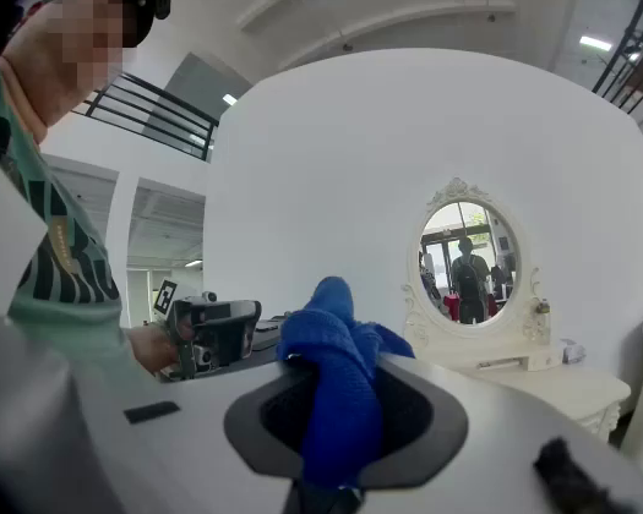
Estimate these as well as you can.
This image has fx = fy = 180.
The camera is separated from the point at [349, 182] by 39.0 inches.
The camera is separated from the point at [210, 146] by 87.6 inches.
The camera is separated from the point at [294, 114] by 52.5 inches.
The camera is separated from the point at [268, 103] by 62.4 inches.
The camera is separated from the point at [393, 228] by 33.0 inches.
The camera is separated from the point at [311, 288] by 41.9 inches.
